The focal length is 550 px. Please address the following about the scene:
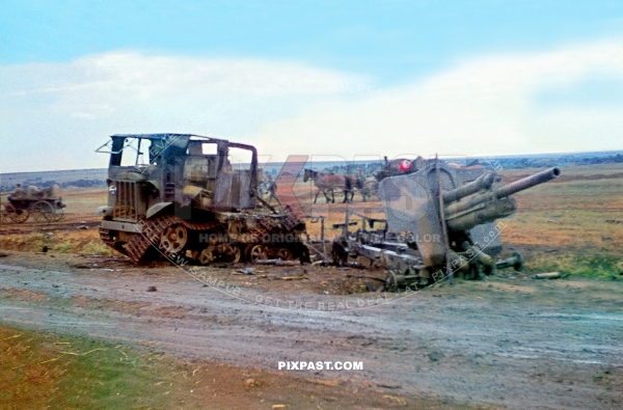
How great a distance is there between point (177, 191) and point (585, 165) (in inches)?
1701

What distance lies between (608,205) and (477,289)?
16.5m

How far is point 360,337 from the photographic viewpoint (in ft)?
17.4

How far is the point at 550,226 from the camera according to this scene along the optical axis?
16.2 metres

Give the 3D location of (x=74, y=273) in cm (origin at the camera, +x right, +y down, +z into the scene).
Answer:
(-420, 121, 977)

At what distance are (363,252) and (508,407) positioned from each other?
601 centimetres

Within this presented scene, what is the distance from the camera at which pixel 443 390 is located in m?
4.07

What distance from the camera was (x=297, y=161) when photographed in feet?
31.4

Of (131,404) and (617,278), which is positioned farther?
(617,278)

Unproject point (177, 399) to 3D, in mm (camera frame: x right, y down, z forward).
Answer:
(-978, 1413, 4016)

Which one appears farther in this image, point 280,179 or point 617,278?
point 280,179

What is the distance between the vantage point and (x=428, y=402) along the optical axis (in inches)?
154

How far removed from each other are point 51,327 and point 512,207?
6043 millimetres

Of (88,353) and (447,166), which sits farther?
(447,166)

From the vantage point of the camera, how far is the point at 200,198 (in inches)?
438

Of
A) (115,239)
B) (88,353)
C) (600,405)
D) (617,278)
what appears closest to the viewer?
(600,405)

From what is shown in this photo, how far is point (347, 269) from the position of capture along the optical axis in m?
10.1

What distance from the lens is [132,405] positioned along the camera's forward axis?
3.97 meters

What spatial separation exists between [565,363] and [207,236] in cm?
786

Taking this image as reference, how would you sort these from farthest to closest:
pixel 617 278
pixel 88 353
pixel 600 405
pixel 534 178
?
pixel 617 278 > pixel 534 178 > pixel 88 353 > pixel 600 405

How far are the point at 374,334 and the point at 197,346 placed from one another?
5.57 feet

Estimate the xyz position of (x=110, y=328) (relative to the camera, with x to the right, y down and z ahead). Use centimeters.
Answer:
(-216, 133, 593)

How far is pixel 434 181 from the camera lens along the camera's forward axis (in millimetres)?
8359
